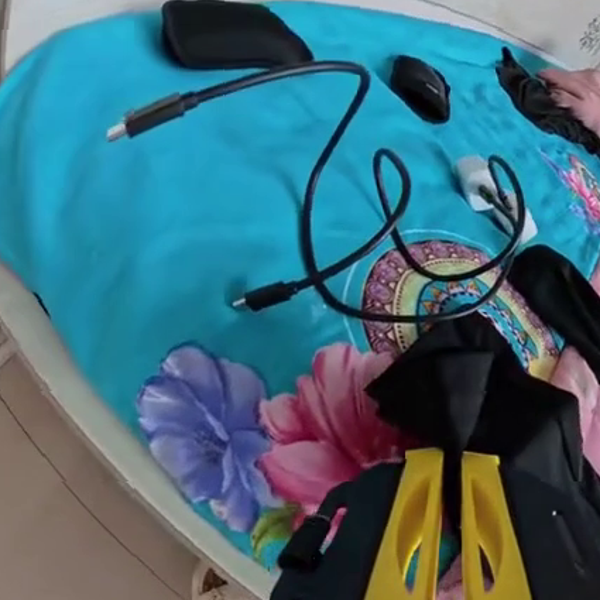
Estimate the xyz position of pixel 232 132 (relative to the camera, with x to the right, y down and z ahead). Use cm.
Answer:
(-5.7, -12.8, 31.0)

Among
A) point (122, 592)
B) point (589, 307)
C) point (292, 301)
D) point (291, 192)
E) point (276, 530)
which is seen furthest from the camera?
point (122, 592)

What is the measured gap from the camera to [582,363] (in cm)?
31.2

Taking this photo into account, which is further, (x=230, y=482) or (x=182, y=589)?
(x=182, y=589)

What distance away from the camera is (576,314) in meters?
0.330

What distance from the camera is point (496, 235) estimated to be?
394mm

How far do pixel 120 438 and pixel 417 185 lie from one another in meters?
0.319

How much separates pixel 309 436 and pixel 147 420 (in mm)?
103

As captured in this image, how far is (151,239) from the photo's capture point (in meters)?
0.249

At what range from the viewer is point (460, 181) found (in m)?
0.409

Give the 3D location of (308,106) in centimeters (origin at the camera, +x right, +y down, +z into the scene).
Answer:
(-0.4, -17.5, 36.2)

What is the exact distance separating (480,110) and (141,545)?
0.927 m

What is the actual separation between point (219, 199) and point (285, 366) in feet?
0.398

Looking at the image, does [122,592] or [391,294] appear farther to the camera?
[122,592]

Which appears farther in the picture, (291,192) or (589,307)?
(589,307)

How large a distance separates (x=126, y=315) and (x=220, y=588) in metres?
0.573

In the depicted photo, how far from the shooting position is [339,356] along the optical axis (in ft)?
0.792

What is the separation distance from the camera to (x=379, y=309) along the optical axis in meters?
0.271

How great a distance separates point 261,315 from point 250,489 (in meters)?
0.101

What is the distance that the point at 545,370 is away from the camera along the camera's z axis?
0.985 feet

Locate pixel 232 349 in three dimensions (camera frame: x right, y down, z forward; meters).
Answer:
(-0.039, 0.026, 0.234)

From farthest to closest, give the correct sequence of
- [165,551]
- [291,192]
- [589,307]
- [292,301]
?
[165,551] > [589,307] > [291,192] > [292,301]

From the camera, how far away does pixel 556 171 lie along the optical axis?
63.3 cm
